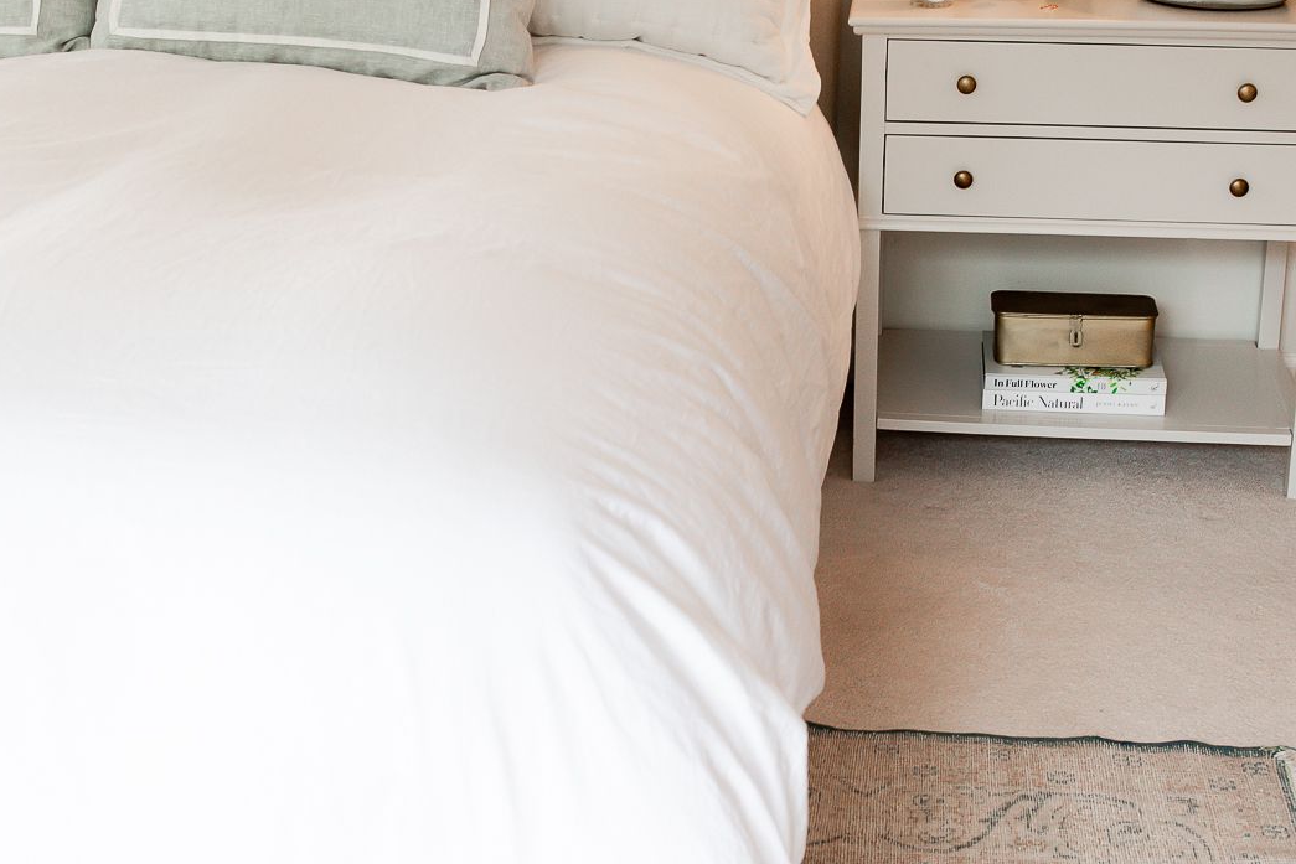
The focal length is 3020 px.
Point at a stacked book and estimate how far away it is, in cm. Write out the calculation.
Pixel: (1072, 388)
Edge pixels: (982, 381), (1165, 397)
Size in the image = sqrt((1165 - 982)^2 + (397 - 381)^2) = 184 px
Actual size ≈ 25.4 cm
Depth = focal length * actual size / size in the image = 3020 * 25.4 / 184 = 416.9 cm
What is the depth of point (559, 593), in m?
2.65
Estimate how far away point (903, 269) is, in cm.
452.6
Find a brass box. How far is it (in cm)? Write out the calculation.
Pixel: (1073, 330)
Edge pixels: (996, 322), (1153, 332)
Size in the image = sqrt((1153 - 996)^2 + (332 - 322)^2) = 157 px
Actual size ≈ 22.0 cm
Depth = focal length * actual size / size in the image = 3020 * 22.0 / 157 = 423.2 cm
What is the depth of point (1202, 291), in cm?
445.6
